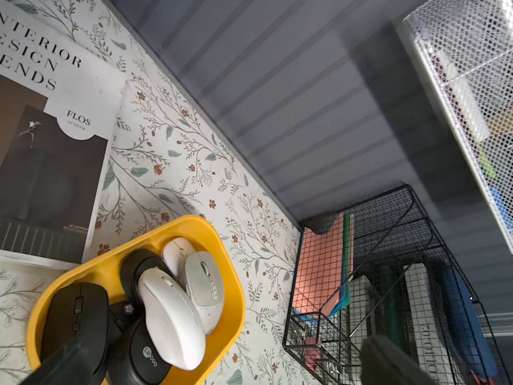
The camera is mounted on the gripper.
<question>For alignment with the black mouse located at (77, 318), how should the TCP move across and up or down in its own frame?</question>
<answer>141 mm left / 138 mm down</answer>
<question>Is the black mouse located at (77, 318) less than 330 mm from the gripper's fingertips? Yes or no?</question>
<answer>yes</answer>
